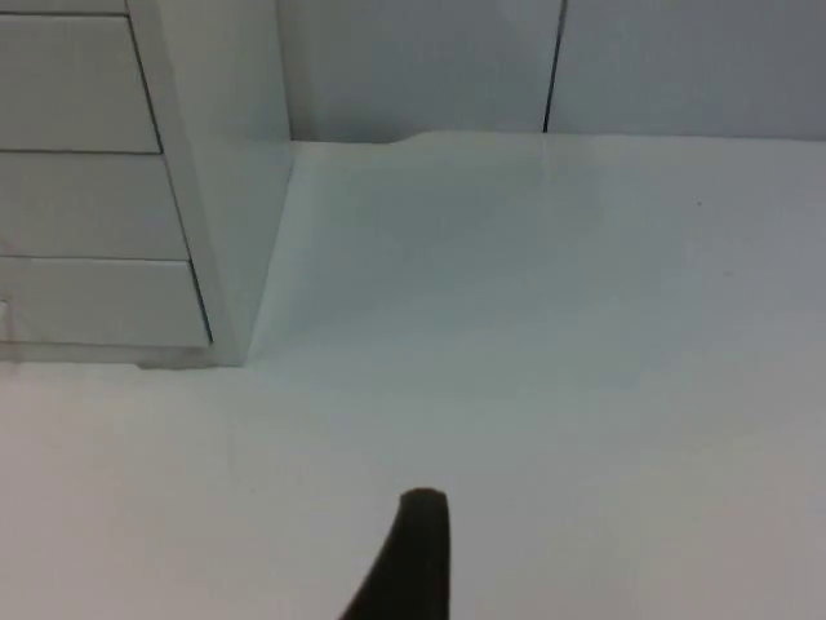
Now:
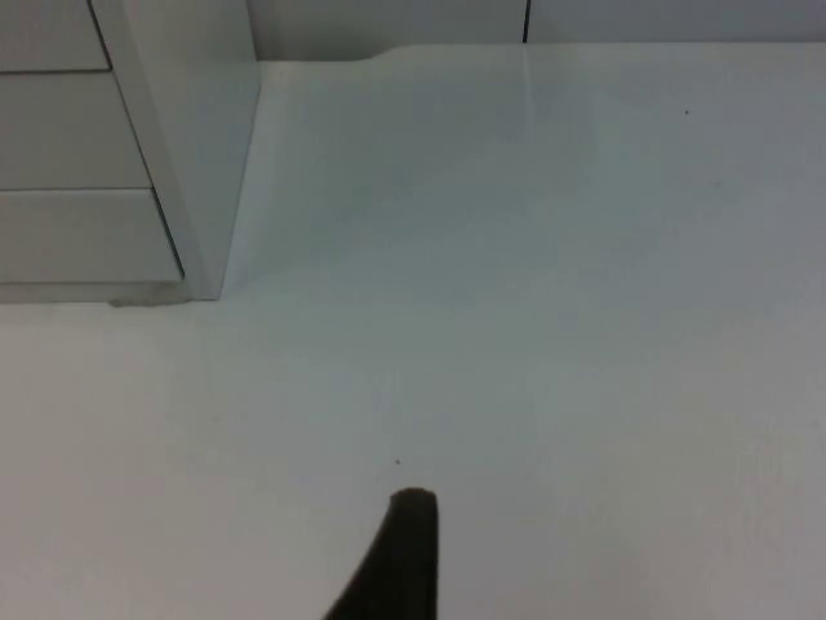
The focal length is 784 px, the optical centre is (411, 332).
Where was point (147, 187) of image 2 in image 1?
[185, 260]
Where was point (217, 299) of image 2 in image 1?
[242, 365]
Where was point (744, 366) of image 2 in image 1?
[751, 453]
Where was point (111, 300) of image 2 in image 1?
[140, 363]
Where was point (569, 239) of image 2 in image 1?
[583, 321]
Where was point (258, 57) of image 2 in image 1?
[292, 137]
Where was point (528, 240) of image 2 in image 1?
[543, 320]
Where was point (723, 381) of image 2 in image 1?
[731, 467]
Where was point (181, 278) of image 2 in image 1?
[209, 343]
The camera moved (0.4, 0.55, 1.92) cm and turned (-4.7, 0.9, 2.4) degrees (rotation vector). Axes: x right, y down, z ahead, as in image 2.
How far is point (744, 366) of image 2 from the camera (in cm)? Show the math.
Match in image 1: (751, 453)
Lens distortion: small
With the camera's turn undone = (751, 453) rotated by (4.7, -0.9, -2.4) degrees = (737, 373)
Parallax in x = 737 - 744 = -7 px, too small to triangulate
Depth ≈ 49.3 cm
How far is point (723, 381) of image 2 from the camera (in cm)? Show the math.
Match in image 1: (731, 467)
Lens distortion: small
With the camera's turn undone = (731, 467) rotated by (4.7, -0.9, -2.4) degrees = (718, 388)
Parallax in y = 388 - 381 = 7 px, too small to triangulate
Depth ≈ 48.5 cm
